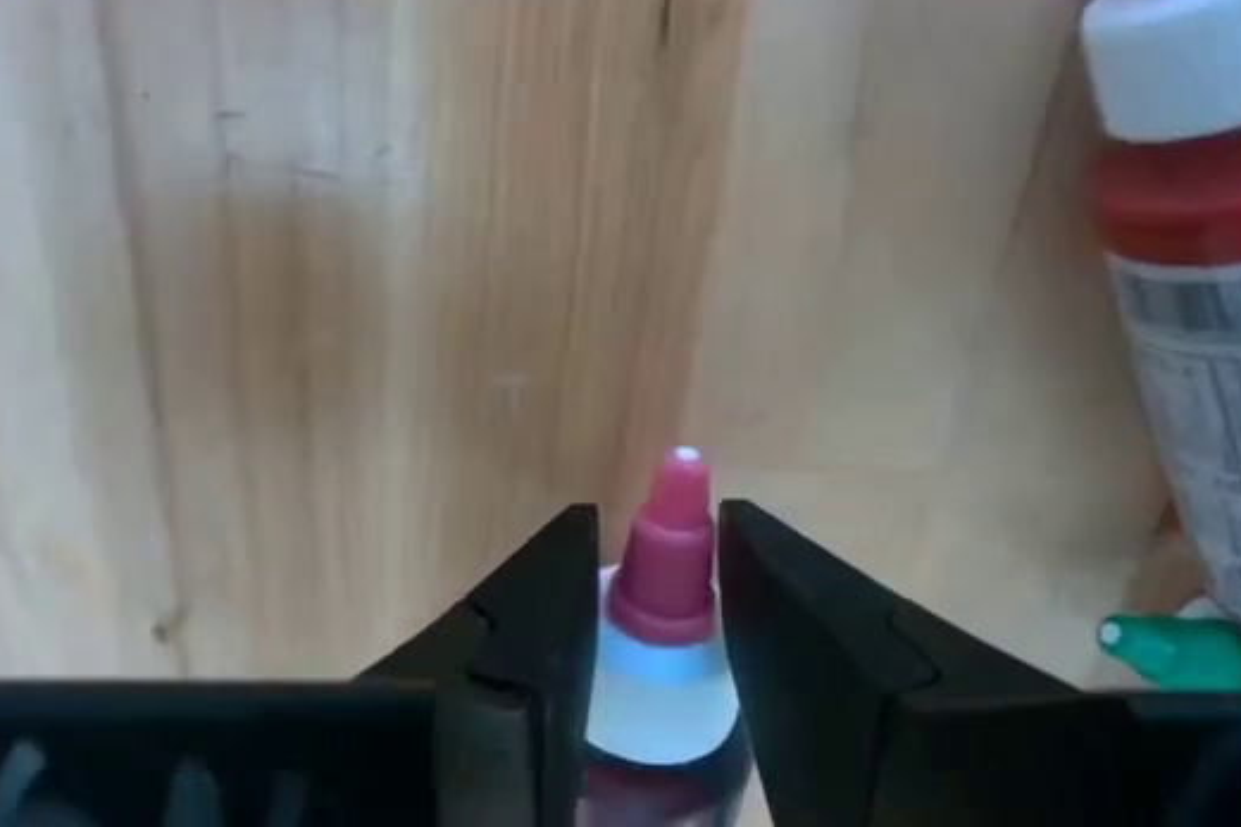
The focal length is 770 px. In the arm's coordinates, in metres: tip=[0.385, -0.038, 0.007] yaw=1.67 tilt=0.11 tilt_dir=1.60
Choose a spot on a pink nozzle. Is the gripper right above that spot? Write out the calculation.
Pink nozzle: at (660, 587)
Where the gripper would land: (664, 540)
Offset right in the image ≈ -0.002 m
Offset up in the image ≈ -0.002 m
Image right, in the arm's axes = (cos(yaw), sin(yaw)) = (cos(1.67), sin(1.67)) = (-0.099, 0.995)
Image up, in the arm's axes = (-sin(yaw), cos(yaw)) = (-0.995, -0.099)
Move = offset right · image right + offset up · image up = -0.002 · (-0.099, 0.995) + (-0.002) · (-0.995, -0.099) = (0.002, -0.002) m
Target = tip + move = (0.385, -0.038) + (0.002, -0.002) = (0.387, -0.040) m
Length of the move = √(0.002² + (-0.002)²) = 0.003 m
Lined up (within 0.02 m)? 0.003 < 0.02, so yes
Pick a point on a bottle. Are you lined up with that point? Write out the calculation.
Bottle: at (1215, 44)
Where the gripper would land: (664, 540)
Offset right in the image ≈ 0.052 m
Offset up in the image ≈ 0.063 m
Image right, in the arm's axes = (cos(yaw), sin(yaw)) = (cos(1.67), sin(1.67)) = (-0.099, 0.995)
Image up, in the arm's axes = (-sin(yaw), cos(yaw)) = (-0.995, -0.099)
Move = offset right · image right + offset up · image up = 0.052 · (-0.099, 0.995) + 0.063 · (-0.995, -0.099) = (-0.068, 0.046) m
Target = tip + move = (0.385, -0.038) + (-0.068, 0.046) = (0.317, 0.008) m
Length of the move = √((-0.068)² + 0.046²) = 0.082 m
Lined up (within 0.02 m)? 0.082 ≥ 0.02, so no
